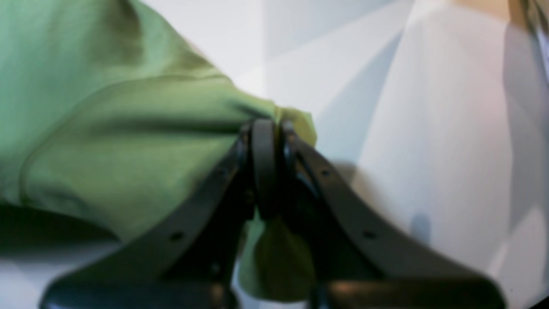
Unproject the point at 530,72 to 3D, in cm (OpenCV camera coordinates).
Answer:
(31.2, -10.1, 28.1)

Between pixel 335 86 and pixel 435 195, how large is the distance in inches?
5.76

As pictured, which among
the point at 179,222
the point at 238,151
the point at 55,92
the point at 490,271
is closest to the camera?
the point at 179,222

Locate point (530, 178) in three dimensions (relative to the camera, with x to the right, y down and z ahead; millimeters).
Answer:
(279, 26, 252)

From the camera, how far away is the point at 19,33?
17.5cm

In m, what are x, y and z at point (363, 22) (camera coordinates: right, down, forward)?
(0.095, -0.142, 0.253)

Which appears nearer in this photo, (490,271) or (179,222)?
(179,222)

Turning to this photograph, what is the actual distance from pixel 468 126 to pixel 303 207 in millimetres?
259

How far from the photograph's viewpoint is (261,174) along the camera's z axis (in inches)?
3.94

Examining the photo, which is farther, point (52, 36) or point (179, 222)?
point (52, 36)

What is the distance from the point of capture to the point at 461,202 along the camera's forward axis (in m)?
0.234

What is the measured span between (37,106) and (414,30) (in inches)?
14.19

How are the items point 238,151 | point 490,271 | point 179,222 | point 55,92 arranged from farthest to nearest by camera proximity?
1. point 490,271
2. point 55,92
3. point 238,151
4. point 179,222

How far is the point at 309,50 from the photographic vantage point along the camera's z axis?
0.777 feet

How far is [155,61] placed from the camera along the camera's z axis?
180mm

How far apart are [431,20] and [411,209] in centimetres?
21.7

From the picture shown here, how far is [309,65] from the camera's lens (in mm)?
234

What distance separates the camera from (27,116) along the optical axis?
17.1 centimetres

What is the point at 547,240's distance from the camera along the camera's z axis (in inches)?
9.53

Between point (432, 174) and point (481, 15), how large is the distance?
219 mm

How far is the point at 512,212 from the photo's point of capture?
0.241m

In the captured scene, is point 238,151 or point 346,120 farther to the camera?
point 346,120

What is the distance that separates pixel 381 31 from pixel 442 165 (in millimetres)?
156
